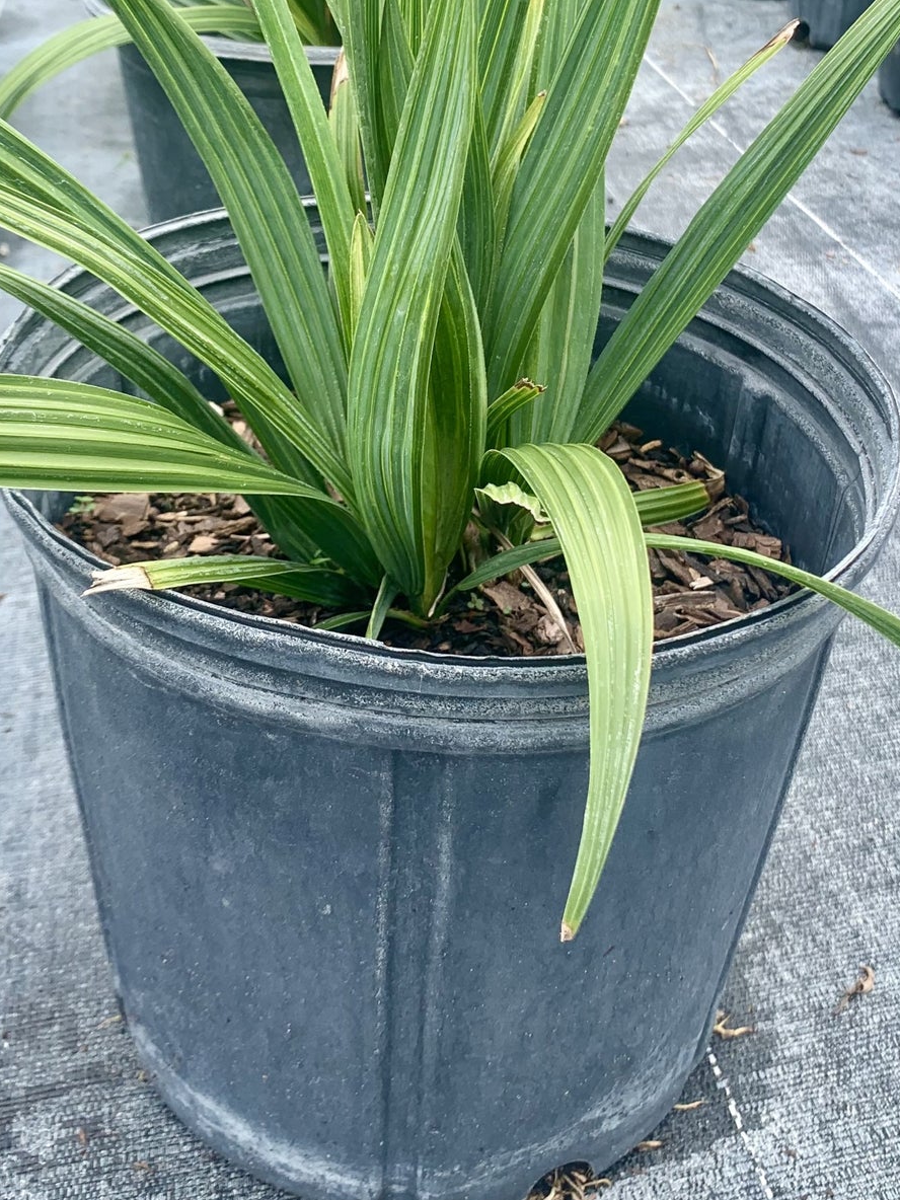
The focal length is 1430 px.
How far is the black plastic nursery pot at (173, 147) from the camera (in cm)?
155.6
